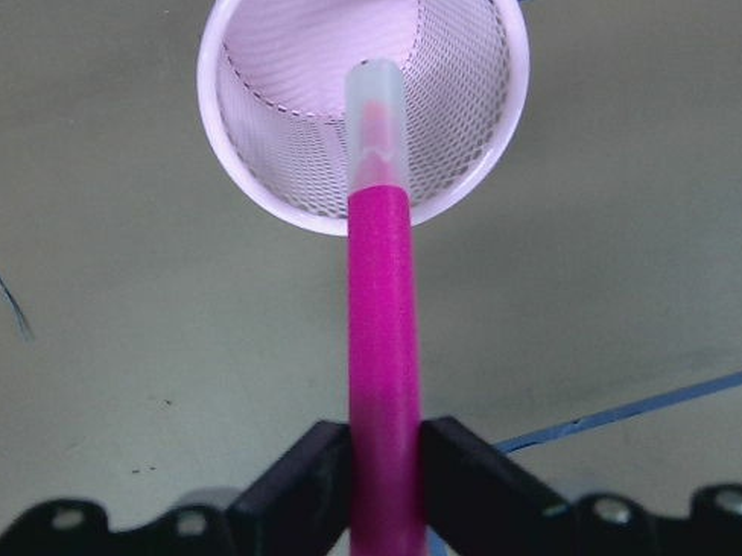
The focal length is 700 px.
fingertip distance (the pink pen @ (385, 409)) (centimetres) = 2.1
